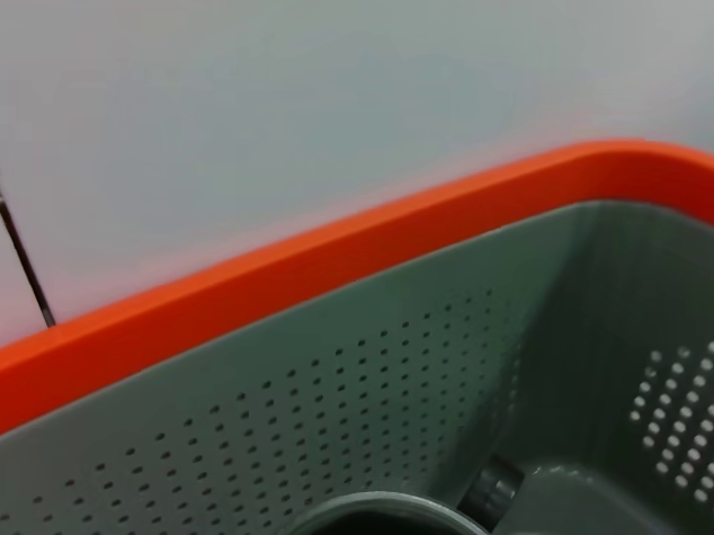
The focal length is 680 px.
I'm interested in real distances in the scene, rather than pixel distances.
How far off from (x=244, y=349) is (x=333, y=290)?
0.120ft

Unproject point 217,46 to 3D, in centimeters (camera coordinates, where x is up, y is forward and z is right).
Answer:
(5.6, 17.6, -3.5)

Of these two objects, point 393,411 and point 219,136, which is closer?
point 219,136

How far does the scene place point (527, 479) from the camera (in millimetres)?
366

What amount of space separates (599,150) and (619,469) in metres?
0.177

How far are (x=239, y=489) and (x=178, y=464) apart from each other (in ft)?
0.117

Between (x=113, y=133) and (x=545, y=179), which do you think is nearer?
(x=113, y=133)

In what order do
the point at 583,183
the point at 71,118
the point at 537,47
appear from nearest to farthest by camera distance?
the point at 71,118 < the point at 537,47 < the point at 583,183

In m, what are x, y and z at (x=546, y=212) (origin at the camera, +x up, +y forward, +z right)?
(0.022, 0.272, 0.075)

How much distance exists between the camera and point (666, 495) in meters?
0.339

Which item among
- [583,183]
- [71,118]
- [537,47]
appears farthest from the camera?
[583,183]

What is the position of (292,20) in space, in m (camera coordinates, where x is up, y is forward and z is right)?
(0.065, 0.182, -0.017)

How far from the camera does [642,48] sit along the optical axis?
0.860 ft

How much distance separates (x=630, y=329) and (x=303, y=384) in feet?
0.489

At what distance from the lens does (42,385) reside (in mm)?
196

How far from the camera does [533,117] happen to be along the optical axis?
25.1cm

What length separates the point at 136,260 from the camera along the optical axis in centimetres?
19.9

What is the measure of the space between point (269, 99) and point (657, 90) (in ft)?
0.565

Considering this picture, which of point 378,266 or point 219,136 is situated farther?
point 378,266

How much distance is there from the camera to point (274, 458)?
27.0 cm

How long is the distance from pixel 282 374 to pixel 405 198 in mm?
77

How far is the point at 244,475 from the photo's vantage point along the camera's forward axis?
0.265 meters

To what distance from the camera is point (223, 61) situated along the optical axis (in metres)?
0.178
